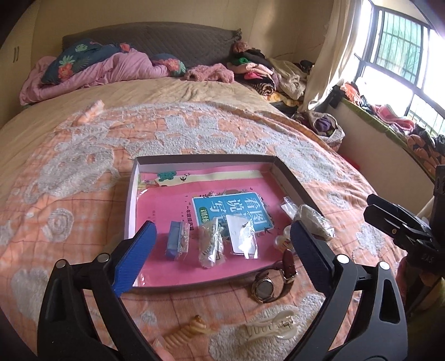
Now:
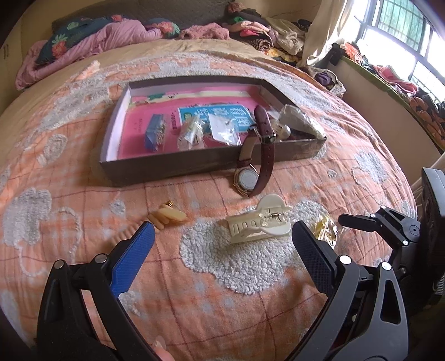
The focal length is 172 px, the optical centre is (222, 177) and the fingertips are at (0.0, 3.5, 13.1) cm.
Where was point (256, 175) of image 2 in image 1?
[272, 286]
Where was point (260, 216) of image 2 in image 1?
[274, 325]
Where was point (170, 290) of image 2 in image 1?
out of view
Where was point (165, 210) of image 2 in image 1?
[198, 328]
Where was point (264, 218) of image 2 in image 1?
[277, 327]
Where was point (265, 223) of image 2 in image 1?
[277, 330]
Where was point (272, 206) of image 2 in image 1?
[284, 318]
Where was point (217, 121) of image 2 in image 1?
[235, 225]
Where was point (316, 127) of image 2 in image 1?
[327, 229]
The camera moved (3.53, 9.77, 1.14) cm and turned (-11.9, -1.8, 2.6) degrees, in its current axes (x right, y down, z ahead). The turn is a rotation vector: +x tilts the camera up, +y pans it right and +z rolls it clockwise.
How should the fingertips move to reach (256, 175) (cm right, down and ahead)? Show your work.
Match in image 1: (272, 286)
Lens distortion: too large to triangulate
Estimated depth ≈ 19.4 cm
Right of the camera = (x - centre x) · depth / focal length = (256 - 222) · 19.4 / 172 = 3.8 cm
Down from the camera = (y - centre y) · depth / focal length = (175 - 177) · 19.4 / 172 = -0.2 cm
From the fingertips = (right, down, depth) - fingertips = (3.8, -0.2, 19.4) - (0.0, 3.5, 13.1) = (3.8, -3.7, 6.3) cm
Would closing now pinch that exact spot? no
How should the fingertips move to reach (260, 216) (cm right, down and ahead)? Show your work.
Match in image 1: (274, 325)
Lens distortion: too large to triangulate
Estimated depth ≈ 14.4 cm
Right of the camera ≈ 3.3 cm
Down from the camera ≈ 3.4 cm
From the fingertips = (right, down, depth) - fingertips = (3.3, 3.4, 14.4) - (0.0, 3.5, 13.1) = (3.3, -0.1, 1.3) cm
Would closing now pinch that exact spot? maybe
